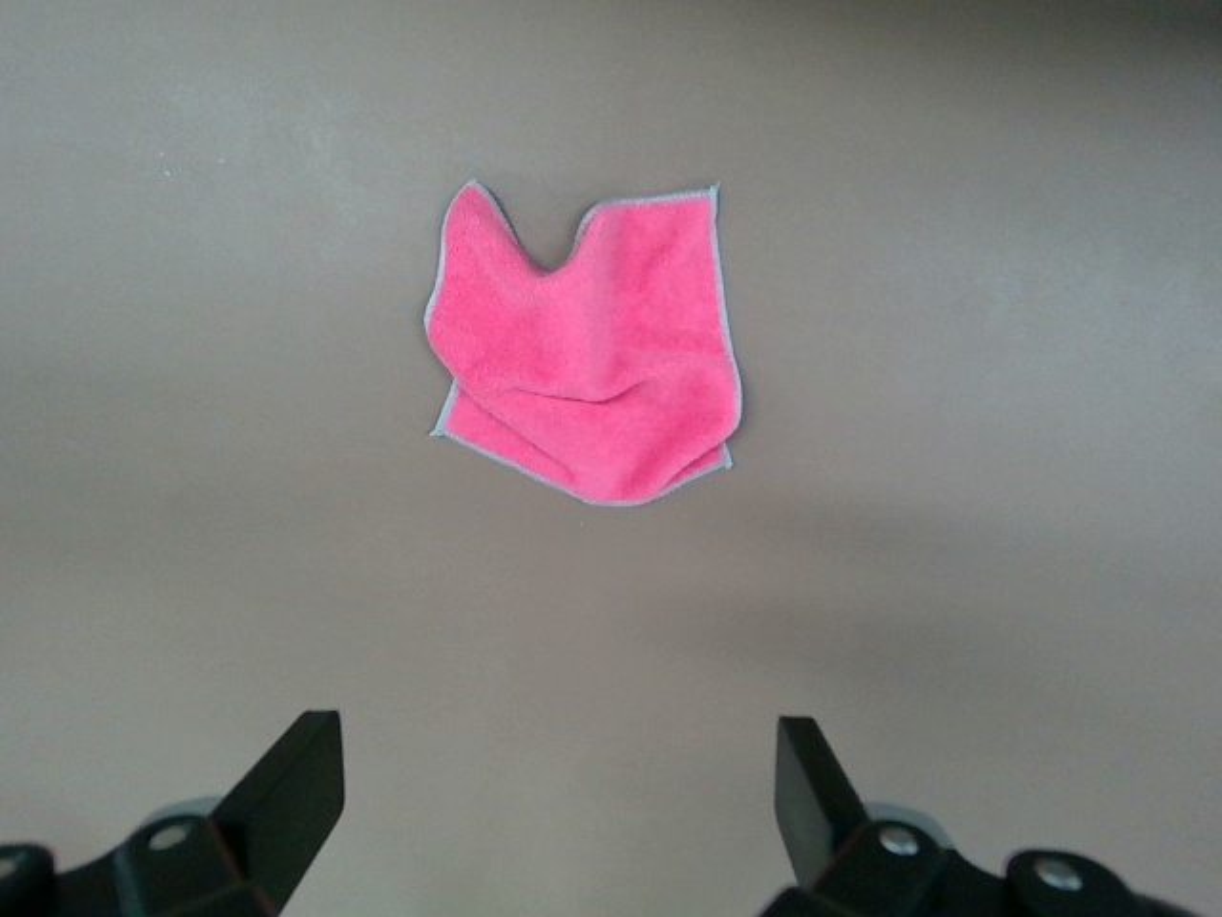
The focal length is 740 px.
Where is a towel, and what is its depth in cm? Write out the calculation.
Pixel: (592, 367)
Edges: (430, 341), (729, 346)
Size in pixels = √((729 − 430)² + (346 − 341)²) = 299 px
Real size ≈ 21.3 cm
Depth = focal length × real size ÷ size in pixels = 740 × 21.3 ÷ 299 = 52.7 cm
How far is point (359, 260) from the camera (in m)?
0.520
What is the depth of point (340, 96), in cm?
49.8
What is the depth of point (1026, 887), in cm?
9.3
